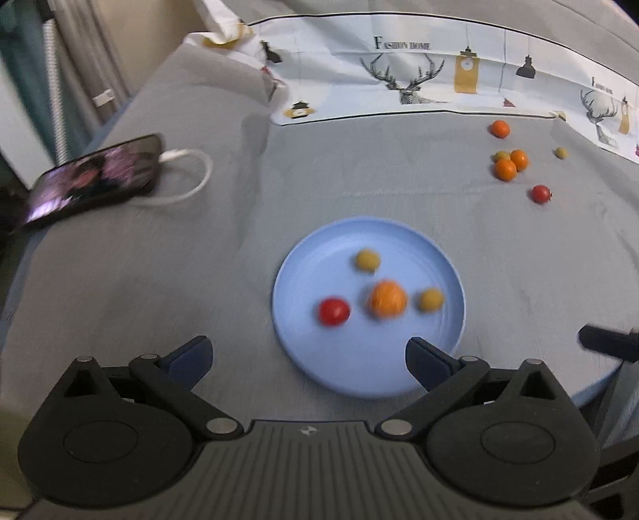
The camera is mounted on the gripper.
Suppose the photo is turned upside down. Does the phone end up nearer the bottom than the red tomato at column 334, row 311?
yes
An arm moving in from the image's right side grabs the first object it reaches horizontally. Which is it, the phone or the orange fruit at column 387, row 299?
the orange fruit
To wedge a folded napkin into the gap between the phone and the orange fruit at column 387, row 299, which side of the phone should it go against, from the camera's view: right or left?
right
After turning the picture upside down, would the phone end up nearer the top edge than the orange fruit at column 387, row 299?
no
